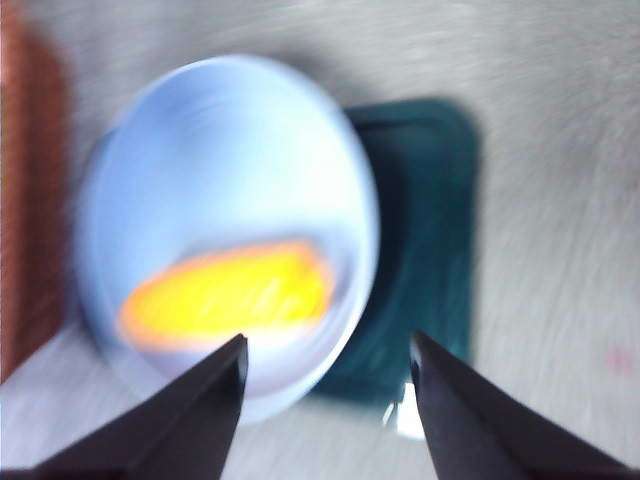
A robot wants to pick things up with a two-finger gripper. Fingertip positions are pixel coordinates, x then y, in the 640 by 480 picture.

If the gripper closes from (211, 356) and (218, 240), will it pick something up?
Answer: Yes

